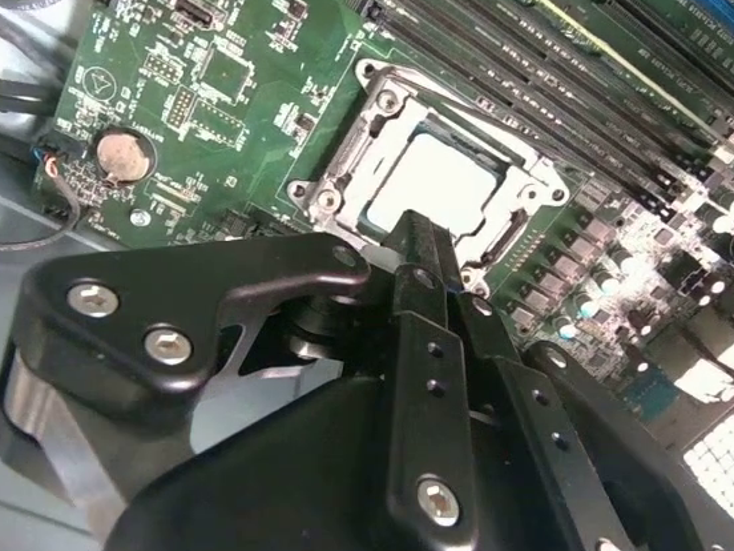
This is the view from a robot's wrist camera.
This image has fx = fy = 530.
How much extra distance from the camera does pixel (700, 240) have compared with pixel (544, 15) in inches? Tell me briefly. Pixel (700, 240) is 1.8 inches farther back.
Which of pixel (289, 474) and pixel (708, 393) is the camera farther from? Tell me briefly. Pixel (708, 393) is farther.
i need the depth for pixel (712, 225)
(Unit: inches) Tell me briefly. 8.8 inches.
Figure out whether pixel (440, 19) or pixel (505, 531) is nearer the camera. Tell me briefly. The nearer one is pixel (505, 531).
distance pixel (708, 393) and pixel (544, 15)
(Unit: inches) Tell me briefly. Roughly 7.2 inches.
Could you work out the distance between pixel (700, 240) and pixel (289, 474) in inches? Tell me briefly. 9.3 inches or so.
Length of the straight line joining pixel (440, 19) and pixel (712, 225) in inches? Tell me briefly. That's roughly 5.8 inches.
